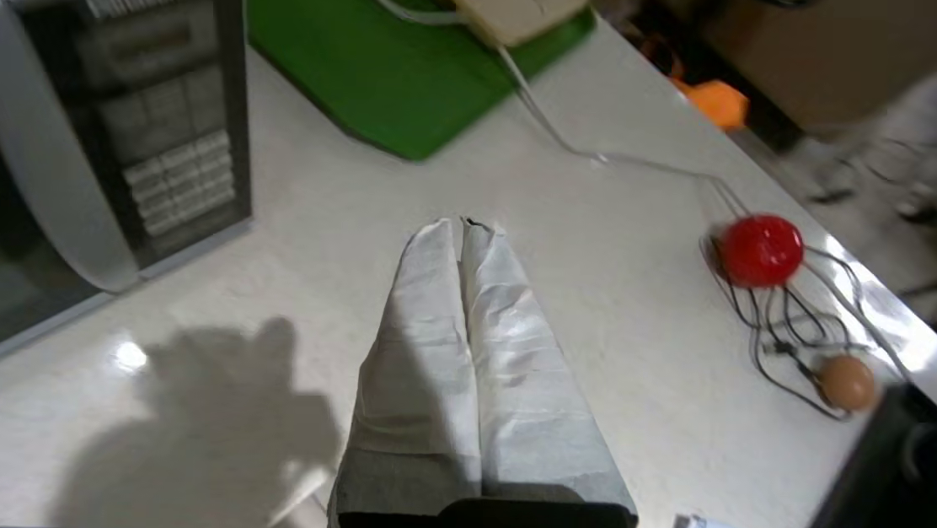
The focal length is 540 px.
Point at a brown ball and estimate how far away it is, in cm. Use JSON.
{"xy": [844, 381], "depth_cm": 53.6}
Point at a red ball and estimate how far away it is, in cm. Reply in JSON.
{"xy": [759, 250], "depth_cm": 53.6}
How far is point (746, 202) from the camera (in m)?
0.631
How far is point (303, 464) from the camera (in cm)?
42.0
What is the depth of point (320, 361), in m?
0.458
